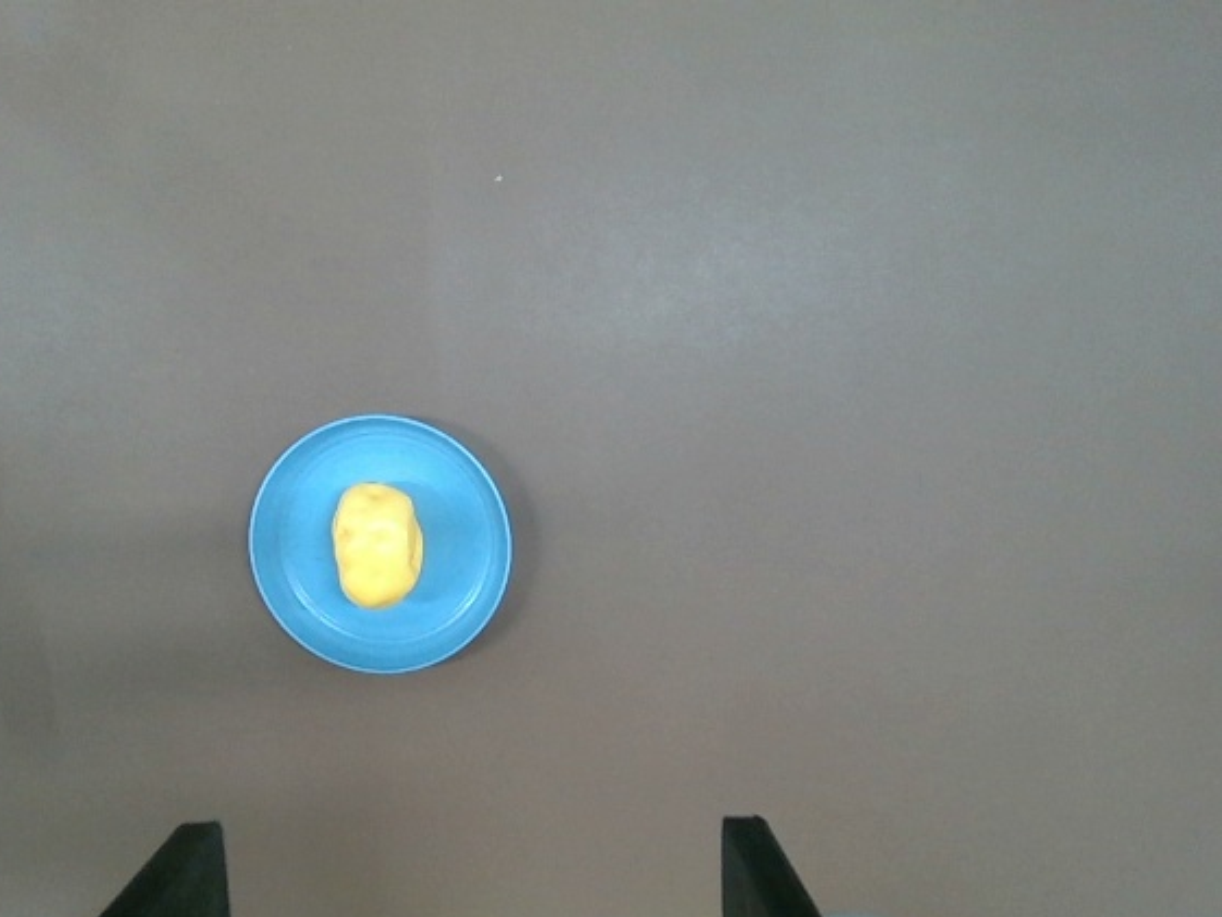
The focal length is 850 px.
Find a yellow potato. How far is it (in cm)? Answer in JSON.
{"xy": [377, 534], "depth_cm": 59.9}
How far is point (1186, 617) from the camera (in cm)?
65.0
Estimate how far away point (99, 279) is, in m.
0.625
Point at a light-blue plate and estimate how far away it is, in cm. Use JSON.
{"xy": [377, 447], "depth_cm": 63.3}
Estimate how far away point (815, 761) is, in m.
0.678
